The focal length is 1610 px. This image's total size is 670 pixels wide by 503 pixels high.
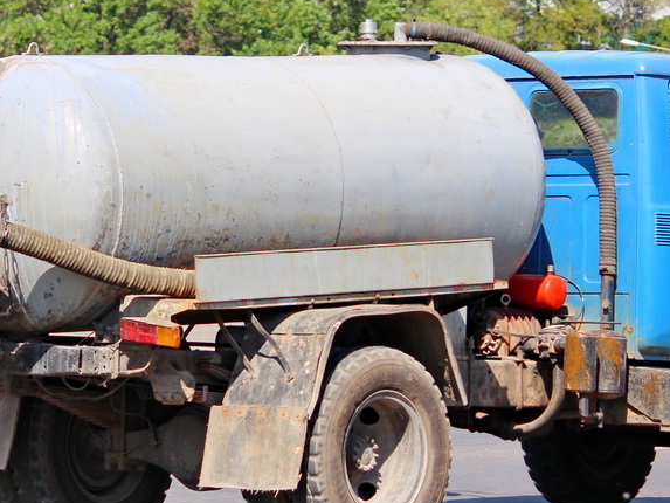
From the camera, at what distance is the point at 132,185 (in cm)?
681

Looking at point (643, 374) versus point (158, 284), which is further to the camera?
point (643, 374)

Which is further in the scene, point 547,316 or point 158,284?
point 547,316

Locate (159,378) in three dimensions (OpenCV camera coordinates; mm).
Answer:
(-769, 557, 7174)

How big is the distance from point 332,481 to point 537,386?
170 centimetres

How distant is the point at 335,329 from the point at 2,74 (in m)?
1.84

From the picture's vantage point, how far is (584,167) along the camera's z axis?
344 inches

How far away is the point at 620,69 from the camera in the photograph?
864 centimetres

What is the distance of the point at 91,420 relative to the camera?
7.86 m

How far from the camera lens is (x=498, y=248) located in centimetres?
823

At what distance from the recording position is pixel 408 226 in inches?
305

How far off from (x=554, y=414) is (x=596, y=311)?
0.63 metres

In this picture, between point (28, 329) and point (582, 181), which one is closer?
point (28, 329)

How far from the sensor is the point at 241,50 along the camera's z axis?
5322 centimetres

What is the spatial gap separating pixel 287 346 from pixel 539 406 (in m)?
1.87

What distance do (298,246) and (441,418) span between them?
1.10 metres

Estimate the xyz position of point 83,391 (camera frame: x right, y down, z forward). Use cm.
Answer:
(-118, 66, 772)

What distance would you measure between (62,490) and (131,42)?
140 ft

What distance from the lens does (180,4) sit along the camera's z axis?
51193mm

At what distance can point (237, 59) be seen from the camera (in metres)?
7.77

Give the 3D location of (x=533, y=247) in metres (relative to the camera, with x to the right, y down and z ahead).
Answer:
(1.10, -0.02, 8.87)
